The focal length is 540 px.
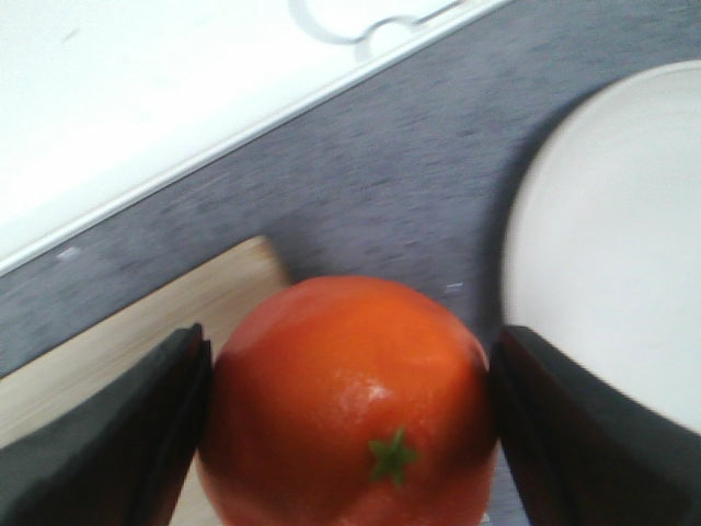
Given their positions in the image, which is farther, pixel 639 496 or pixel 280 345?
pixel 280 345

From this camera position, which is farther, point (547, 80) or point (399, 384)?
point (547, 80)

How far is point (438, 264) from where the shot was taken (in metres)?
0.23

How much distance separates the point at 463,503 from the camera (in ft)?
0.33

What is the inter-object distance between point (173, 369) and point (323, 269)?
12.6 centimetres

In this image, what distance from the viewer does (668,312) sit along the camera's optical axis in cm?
23.0

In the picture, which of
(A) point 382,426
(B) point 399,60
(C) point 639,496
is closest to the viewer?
(C) point 639,496

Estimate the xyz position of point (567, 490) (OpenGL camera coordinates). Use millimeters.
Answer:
(34, -39, -85)

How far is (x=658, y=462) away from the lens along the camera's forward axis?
6.6 centimetres

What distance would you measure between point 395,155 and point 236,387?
0.15 meters

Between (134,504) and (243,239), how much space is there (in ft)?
0.46

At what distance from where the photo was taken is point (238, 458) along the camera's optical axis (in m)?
0.10

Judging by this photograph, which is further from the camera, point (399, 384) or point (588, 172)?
point (588, 172)

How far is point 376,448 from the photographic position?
92mm

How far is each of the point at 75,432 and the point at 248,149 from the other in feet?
0.55

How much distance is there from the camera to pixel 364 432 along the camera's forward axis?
9.2cm

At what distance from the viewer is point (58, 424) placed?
7.5 centimetres

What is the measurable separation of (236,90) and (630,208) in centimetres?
18.0

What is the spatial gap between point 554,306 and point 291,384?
158mm

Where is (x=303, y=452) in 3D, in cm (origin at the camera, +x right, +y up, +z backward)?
(-0.8, -3.7, -9.2)

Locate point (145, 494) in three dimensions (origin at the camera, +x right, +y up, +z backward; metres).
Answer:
(-0.033, -0.041, -0.086)

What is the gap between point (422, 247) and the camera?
22.7 cm

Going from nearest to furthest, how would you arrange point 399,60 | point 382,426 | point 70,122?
point 382,426 → point 70,122 → point 399,60
